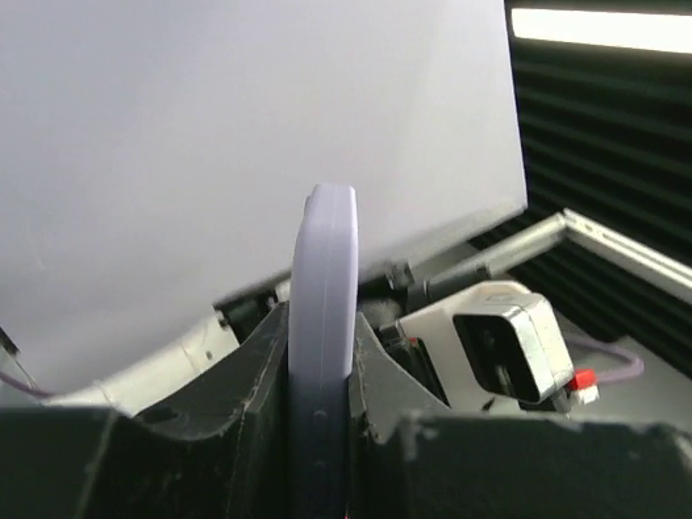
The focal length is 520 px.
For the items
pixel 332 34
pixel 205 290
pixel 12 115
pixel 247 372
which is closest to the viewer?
pixel 247 372

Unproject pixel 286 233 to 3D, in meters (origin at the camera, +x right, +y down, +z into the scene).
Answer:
(-0.099, -0.043, 0.860)

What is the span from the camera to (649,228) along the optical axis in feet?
8.271

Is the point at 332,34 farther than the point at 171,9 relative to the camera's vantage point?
Yes

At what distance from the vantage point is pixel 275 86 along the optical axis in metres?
0.753

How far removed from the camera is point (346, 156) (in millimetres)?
847

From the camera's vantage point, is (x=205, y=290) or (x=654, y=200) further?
(x=654, y=200)

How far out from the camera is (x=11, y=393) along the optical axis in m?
0.709

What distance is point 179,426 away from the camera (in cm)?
6.5

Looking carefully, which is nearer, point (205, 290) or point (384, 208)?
point (205, 290)

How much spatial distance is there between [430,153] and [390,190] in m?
0.097

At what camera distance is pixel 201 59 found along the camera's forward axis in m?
0.697

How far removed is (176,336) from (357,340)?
0.796 m

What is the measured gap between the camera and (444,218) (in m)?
0.982

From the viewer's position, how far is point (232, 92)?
2.398ft

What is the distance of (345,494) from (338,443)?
1.1 centimetres

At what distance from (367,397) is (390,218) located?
2.814ft

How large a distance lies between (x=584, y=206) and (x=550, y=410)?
9.733ft

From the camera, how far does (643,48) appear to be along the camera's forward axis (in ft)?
6.741

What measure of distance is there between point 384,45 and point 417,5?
0.255 feet

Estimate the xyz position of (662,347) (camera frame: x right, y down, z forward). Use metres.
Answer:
(1.723, 0.476, 2.813)

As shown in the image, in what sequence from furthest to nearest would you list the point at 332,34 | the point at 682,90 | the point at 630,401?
the point at 630,401 > the point at 682,90 > the point at 332,34

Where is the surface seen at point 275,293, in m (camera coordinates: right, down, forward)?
(-0.083, 0.039, 0.608)
